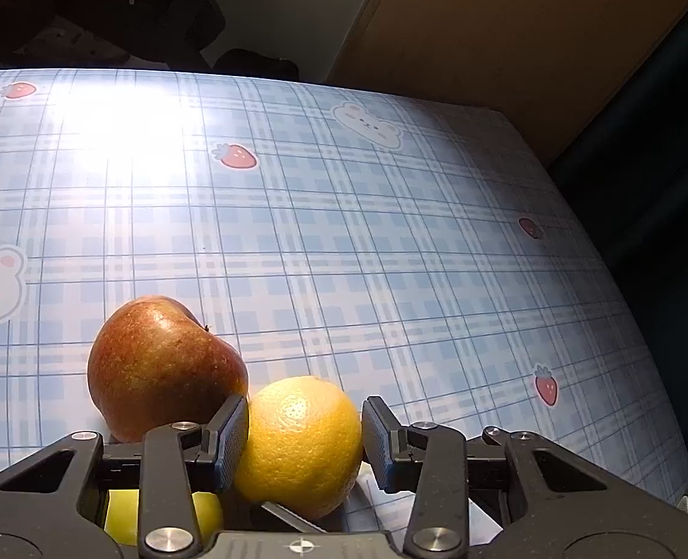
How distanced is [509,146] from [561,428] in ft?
1.033

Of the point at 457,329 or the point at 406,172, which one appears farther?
the point at 406,172

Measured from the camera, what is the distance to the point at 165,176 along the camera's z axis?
10.26 inches

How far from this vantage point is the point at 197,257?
23.9 centimetres

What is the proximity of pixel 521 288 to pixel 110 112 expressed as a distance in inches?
13.12

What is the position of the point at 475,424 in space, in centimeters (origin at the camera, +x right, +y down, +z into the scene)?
(8.0, 8.6, 25.6)

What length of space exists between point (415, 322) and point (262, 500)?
0.523ft

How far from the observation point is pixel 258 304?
240 mm

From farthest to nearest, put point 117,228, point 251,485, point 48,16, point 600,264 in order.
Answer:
point 48,16 → point 600,264 → point 117,228 → point 251,485

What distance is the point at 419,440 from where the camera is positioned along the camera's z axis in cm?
10.6

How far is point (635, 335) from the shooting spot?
15.57 inches

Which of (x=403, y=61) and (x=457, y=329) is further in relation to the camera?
(x=403, y=61)

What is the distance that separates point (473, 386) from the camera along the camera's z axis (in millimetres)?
270

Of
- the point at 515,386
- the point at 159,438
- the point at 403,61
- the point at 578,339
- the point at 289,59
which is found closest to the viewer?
the point at 159,438

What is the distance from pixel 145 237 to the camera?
9.17 inches

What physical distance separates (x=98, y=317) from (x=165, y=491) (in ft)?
0.515

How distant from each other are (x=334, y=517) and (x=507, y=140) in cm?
43.7

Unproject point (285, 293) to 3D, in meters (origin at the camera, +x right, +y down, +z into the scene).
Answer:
(-0.032, 0.008, 0.251)

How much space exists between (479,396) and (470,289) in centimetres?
8.0

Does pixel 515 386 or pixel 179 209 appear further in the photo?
pixel 515 386

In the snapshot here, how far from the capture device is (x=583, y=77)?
45.8cm

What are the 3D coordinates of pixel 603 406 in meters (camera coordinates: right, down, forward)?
(0.213, 0.100, 0.316)

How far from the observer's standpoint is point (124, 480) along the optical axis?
0.279 feet
